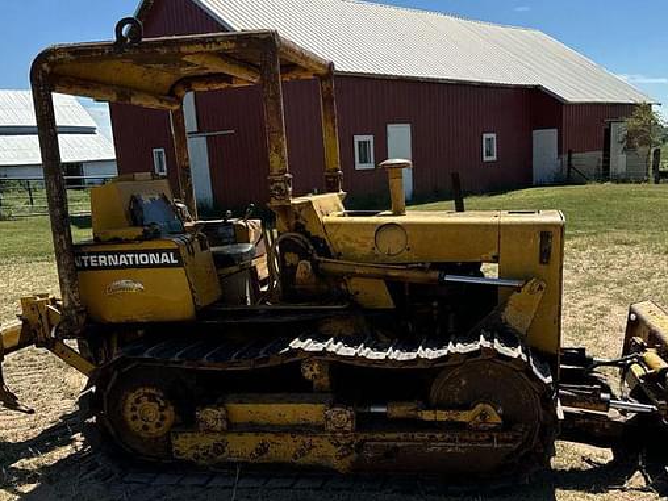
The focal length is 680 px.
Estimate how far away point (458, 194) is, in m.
5.438
